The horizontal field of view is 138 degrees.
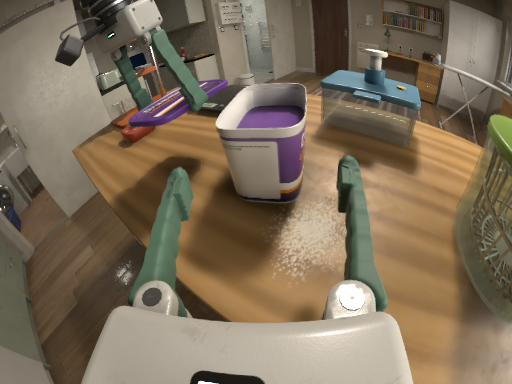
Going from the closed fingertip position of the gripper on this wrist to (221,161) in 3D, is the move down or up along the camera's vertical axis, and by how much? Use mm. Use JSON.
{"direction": "up", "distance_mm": 42}

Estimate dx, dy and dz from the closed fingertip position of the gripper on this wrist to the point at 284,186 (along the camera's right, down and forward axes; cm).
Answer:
(3.0, 0.6, 8.1)

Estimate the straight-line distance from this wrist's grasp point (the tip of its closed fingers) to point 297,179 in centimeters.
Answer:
9.3

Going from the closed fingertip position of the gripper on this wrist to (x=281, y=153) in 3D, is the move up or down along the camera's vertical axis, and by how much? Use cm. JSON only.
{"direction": "up", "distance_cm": 2.8}

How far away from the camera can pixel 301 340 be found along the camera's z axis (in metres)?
0.045

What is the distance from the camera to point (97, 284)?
3.705 feet

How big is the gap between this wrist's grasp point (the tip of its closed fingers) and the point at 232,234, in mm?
109

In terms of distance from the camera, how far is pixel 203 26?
246.2cm

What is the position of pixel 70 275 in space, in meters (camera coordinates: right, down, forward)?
(-1.526, 0.687, 1.178)

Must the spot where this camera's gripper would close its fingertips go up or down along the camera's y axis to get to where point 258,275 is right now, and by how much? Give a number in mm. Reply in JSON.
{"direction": "down", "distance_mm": 101}

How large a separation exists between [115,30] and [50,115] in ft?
6.878

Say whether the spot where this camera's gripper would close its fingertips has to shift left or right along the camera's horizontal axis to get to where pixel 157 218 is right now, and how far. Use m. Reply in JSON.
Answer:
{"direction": "left", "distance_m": 0.067}

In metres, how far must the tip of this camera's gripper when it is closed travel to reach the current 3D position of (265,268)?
0.104

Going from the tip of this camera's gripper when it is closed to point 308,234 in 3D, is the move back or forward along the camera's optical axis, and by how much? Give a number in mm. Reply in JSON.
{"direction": "forward", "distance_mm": 66}

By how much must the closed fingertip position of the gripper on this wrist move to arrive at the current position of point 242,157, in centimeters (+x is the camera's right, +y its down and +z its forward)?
(-2.0, -2.6, 6.0)

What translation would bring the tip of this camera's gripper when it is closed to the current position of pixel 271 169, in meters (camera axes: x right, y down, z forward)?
(0.013, -0.013, 0.064)

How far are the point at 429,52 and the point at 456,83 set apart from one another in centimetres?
79.0

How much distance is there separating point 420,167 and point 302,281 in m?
0.298

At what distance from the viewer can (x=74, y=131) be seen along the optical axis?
149.1 cm

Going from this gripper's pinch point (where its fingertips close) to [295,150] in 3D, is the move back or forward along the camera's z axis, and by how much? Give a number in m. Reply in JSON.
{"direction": "forward", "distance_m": 0.047}
